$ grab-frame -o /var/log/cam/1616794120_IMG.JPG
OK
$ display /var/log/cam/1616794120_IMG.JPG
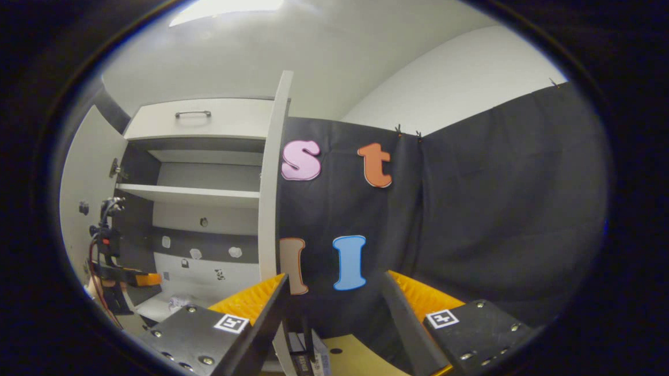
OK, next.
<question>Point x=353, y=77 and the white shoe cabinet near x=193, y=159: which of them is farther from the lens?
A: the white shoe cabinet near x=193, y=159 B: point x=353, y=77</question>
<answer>B</answer>
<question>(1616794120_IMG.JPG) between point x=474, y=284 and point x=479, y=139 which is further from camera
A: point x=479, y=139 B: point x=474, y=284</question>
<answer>A</answer>
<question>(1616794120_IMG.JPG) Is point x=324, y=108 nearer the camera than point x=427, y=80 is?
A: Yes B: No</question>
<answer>B</answer>
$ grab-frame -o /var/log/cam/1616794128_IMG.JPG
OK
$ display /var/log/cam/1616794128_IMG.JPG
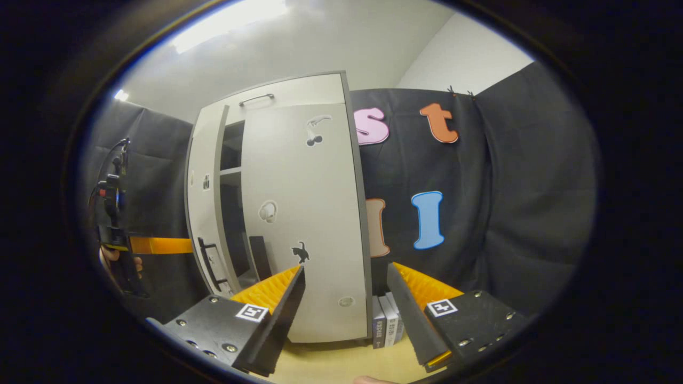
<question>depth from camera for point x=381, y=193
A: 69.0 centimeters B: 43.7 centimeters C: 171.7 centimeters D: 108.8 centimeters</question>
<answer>A</answer>
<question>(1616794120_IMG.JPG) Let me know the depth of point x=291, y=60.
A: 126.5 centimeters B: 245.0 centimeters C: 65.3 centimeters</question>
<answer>A</answer>
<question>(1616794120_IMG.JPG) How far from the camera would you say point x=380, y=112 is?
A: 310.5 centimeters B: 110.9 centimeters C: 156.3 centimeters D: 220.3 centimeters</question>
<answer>C</answer>
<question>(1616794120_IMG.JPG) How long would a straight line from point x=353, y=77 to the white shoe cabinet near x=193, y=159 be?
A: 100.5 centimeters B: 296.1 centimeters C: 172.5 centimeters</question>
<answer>C</answer>
